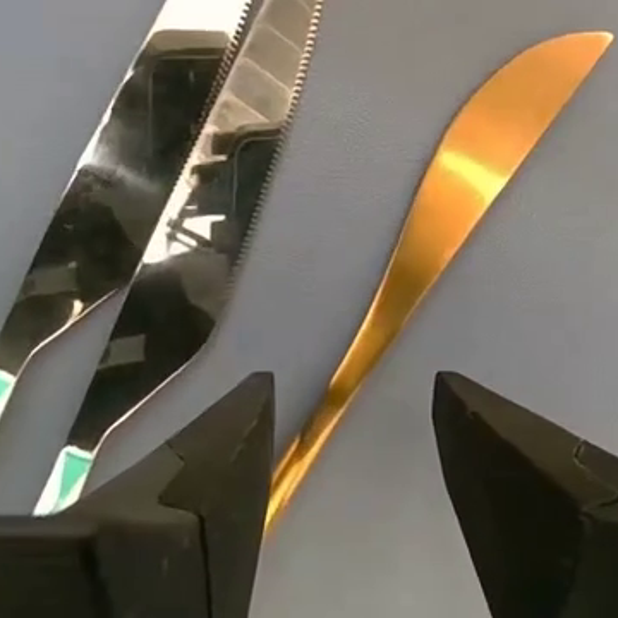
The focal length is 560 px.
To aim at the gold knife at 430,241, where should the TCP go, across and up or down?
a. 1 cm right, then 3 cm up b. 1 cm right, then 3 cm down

a

